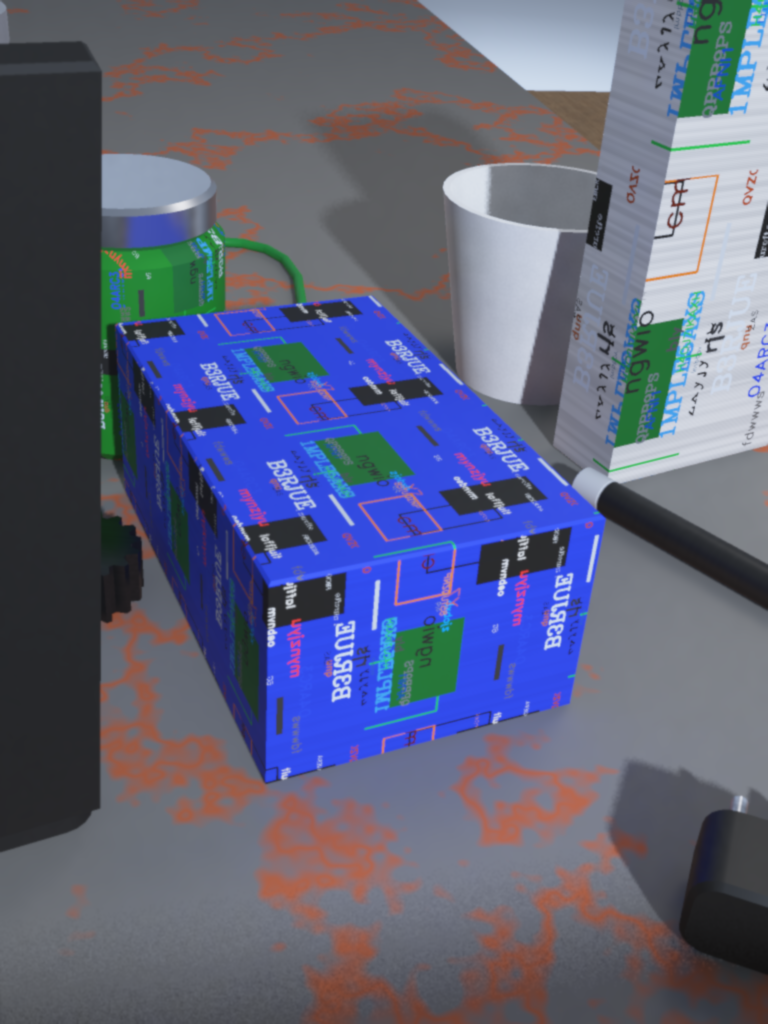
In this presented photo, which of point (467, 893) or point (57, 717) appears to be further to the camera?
point (467, 893)

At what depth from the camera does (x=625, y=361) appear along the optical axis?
436 mm

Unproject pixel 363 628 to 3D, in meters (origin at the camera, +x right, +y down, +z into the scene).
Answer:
(-0.005, 0.030, 0.304)

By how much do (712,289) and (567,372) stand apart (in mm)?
64

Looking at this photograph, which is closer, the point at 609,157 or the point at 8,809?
the point at 8,809

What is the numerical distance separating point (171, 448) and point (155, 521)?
48 mm

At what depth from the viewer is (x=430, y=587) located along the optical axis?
0.306m

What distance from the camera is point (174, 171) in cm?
44.1

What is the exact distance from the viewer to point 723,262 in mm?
431

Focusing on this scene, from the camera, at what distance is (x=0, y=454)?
205 millimetres

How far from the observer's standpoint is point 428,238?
687 millimetres

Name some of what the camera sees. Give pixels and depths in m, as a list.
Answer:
- box [349,530]: 0.305 m

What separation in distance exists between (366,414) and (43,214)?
189 millimetres

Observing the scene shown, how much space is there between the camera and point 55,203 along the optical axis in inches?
6.91

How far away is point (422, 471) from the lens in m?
0.332

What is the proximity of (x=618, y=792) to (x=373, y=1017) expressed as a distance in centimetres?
9.8

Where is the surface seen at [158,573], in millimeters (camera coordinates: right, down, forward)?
(-75, 20, 397)

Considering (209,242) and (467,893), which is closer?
(467,893)
